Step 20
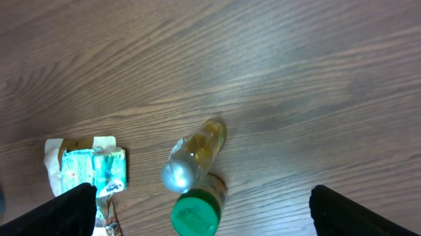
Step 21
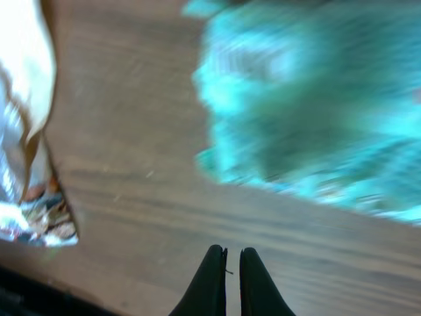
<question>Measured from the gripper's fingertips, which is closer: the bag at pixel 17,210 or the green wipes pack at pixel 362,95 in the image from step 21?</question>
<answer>the green wipes pack</answer>
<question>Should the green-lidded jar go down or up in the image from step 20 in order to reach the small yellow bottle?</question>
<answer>up</answer>
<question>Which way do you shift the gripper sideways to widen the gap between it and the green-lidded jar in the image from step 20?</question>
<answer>right</answer>
